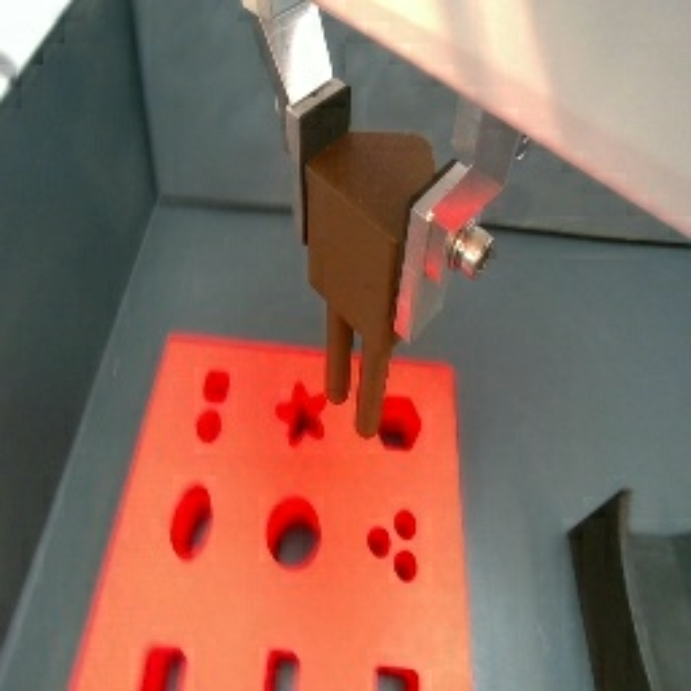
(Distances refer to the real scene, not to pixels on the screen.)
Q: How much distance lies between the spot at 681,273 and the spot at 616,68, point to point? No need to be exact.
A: 51 cm
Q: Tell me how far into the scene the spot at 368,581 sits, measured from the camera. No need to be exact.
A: About 27 cm.
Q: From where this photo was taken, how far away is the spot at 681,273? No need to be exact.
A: The depth is 45 cm.
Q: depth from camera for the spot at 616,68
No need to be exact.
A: Around 6 cm.
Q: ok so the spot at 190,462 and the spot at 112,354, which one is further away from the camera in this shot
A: The spot at 112,354 is more distant.
